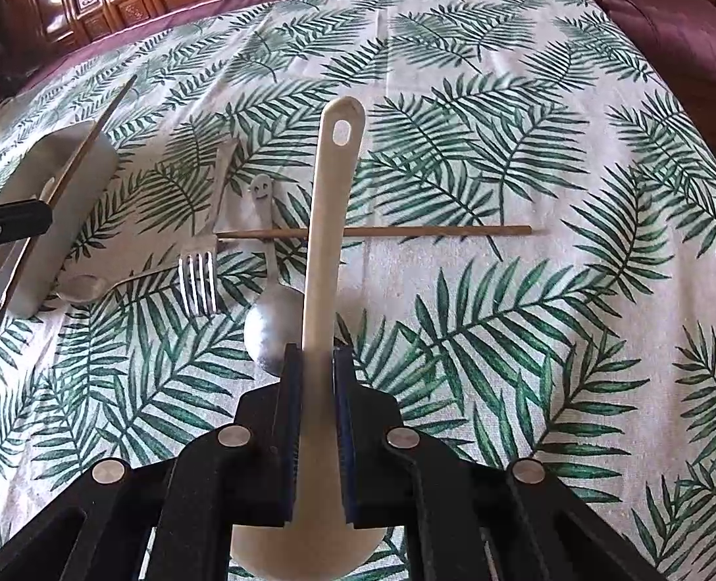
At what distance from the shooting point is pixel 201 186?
301 millimetres

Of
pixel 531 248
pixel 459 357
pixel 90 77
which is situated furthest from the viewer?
pixel 90 77

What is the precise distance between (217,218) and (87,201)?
15.5 centimetres

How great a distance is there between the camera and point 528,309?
0.204 meters

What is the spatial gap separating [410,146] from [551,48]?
0.229 metres

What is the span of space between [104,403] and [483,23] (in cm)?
52.0

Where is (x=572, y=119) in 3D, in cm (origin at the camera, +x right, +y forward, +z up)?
(17.6, 27.3, 13.2)

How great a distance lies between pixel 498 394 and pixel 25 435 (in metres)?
0.308

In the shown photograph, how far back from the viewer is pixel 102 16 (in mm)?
1086

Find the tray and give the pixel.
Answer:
[82,158]

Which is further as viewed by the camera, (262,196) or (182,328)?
(262,196)

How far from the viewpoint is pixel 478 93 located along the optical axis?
307 millimetres

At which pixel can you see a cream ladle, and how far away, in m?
(330,209), 0.117 m

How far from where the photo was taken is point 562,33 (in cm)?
35.2

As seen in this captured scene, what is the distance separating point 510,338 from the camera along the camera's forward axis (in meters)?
0.198

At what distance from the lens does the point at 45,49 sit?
1196 mm

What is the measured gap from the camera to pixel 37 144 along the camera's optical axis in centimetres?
33.0

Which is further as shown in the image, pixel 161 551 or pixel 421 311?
pixel 421 311

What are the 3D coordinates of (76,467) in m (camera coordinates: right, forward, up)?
(-0.170, 0.190, -0.115)
